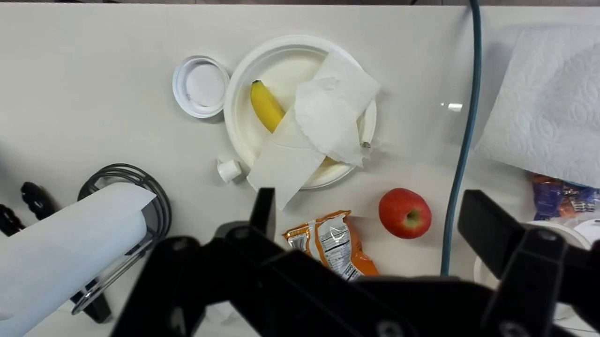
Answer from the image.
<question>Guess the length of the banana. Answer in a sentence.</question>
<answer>It comes to about 68 mm.</answer>
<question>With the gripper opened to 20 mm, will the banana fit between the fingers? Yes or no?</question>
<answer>No</answer>
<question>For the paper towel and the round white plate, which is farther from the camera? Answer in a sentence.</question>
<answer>The more distant is the round white plate.</answer>
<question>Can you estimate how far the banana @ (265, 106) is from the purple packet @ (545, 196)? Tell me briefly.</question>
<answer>About 414 mm, straight-line.</answer>
